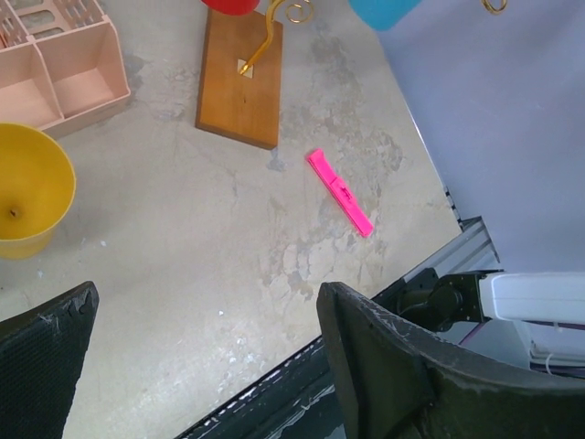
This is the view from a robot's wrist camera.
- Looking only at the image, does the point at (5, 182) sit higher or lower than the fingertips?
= higher
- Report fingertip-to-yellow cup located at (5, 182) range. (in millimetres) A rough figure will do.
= 266
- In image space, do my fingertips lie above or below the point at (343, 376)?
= above
